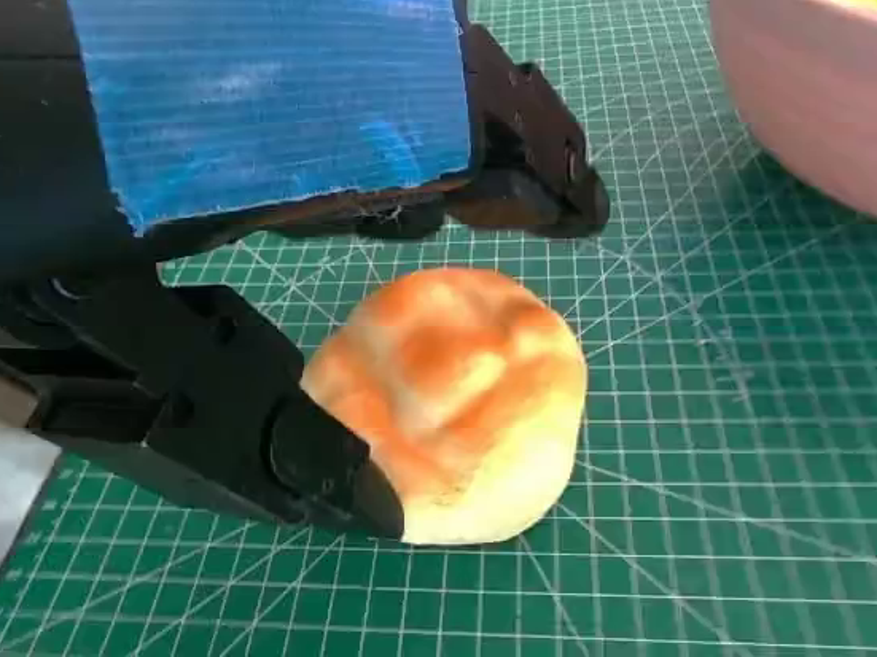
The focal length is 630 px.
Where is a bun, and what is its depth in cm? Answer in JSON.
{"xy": [454, 400], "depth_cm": 15.0}
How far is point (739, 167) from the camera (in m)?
0.26
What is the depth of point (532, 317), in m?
0.17
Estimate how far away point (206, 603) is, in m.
0.16
